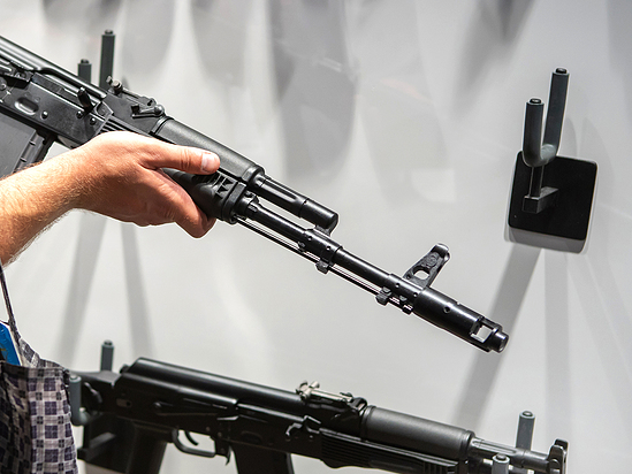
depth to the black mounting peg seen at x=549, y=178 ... 108.7cm
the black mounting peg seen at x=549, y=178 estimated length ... 16.5cm
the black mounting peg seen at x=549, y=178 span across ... 8.0cm
